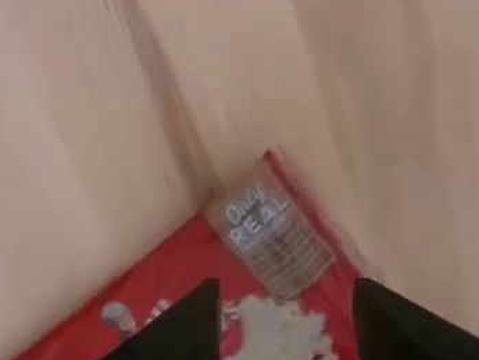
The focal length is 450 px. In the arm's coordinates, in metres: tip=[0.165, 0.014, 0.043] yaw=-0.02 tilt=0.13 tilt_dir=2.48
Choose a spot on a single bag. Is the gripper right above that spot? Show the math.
Single bag: at (253, 312)
Where the gripper would land: (294, 235)
Gap right in the picture ≈ -0.013 m
Gap up in the picture ≈ -0.025 m
Picture right, in the arm's axes = (cos(yaw), sin(yaw)) = (cos(-0.02), sin(-0.02)) = (1.000, -0.020)
Picture up, in the arm's axes = (-sin(yaw), cos(yaw)) = (0.020, 1.000)
Move = gap right * picture right + gap up * picture up = -0.013 * (1.000, -0.020) + (-0.025) * (0.020, 1.000) = (-0.013, -0.025) m
Target = tip + move = (0.165, 0.014) + (-0.013, -0.025) = (0.152, -0.011) m
Distance to move = sqrt((-0.013)^2 + (-0.025)^2) = 0.028 m
Lined up (within 0.02 m)? 0.028 >= 0.02, so no
